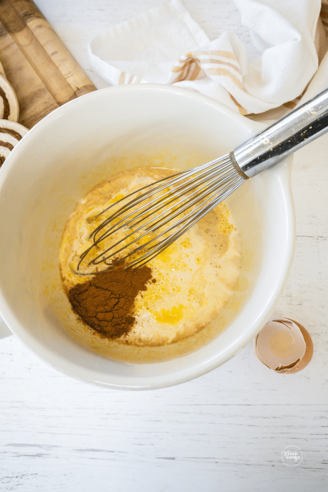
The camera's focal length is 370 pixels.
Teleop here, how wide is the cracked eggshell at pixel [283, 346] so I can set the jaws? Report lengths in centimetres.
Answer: roughly 4.3 cm
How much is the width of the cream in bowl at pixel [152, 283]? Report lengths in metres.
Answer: Looks like 0.149 m.
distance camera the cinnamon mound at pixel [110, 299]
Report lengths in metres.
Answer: 0.271 m or so.
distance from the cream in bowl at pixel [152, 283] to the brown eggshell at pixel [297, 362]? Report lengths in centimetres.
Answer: The distance is about 12.8 cm.
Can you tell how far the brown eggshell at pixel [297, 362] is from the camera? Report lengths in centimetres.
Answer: The camera is 28.5 cm from the brown eggshell at pixel [297, 362].
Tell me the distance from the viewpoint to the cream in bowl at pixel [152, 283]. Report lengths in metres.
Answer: Approximately 0.290 m.
